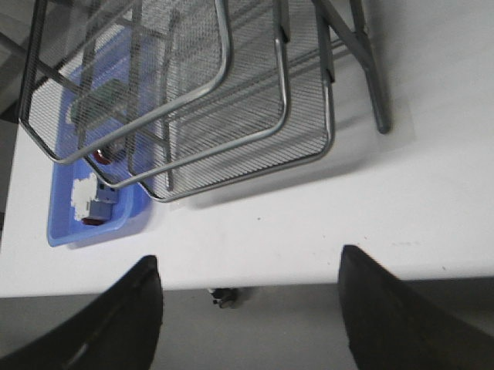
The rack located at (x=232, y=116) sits 12 in from the gripper's fingertips.
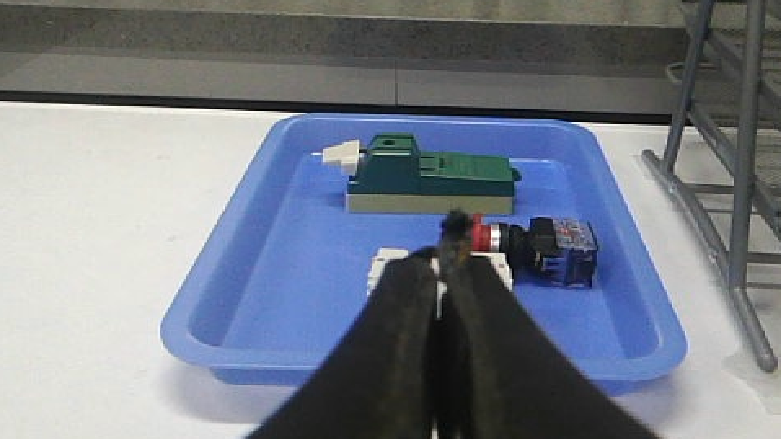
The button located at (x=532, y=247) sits 14 in from the gripper's fingertips.
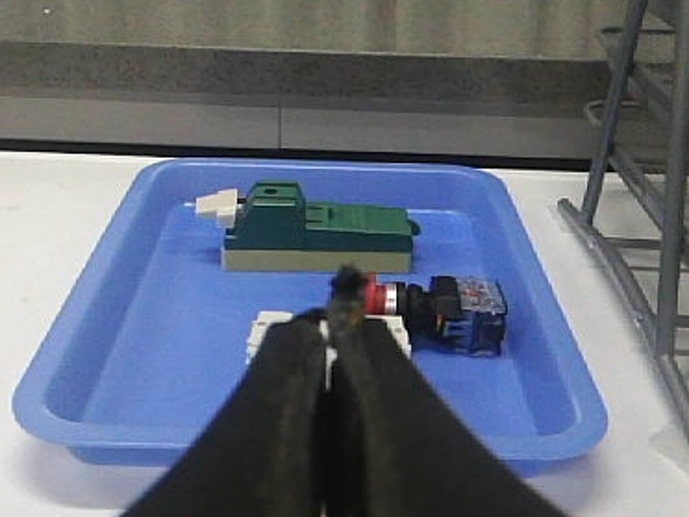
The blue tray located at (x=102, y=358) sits 14 in from the gripper's fingertips.
